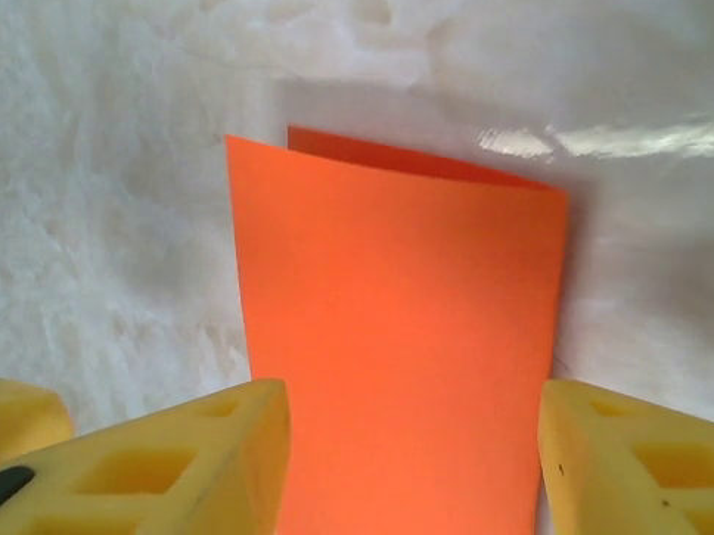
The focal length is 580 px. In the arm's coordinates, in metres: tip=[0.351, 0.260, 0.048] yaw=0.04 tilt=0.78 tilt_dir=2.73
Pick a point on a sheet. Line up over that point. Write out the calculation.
Sheet: pixel (404, 330)
Going straight down, the gripper lands at: (528, 340)
Offset right in the image: about -0.030 m
Offset up in the image: about -0.004 m
Image right, in the arm's axes = (cos(yaw), sin(yaw)) = (cos(0.04), sin(0.04)) = (0.999, 0.040)
Image up, in the arm's axes = (-sin(yaw), cos(yaw)) = (-0.040, 0.999)
Move = offset right * image right + offset up * image up = -0.030 * (0.999, 0.040) + (-0.004) * (-0.040, 0.999) = (-0.030, -0.005) m
Target = tip + move = (0.351, 0.260) + (-0.030, -0.005) = (0.321, 0.255) m
Length of the move = sqrt((-0.030)^2 + (-0.005)^2) = 0.030 m
Lined up to begin with (within 0.02 m)? 0.030 >= 0.02, so no
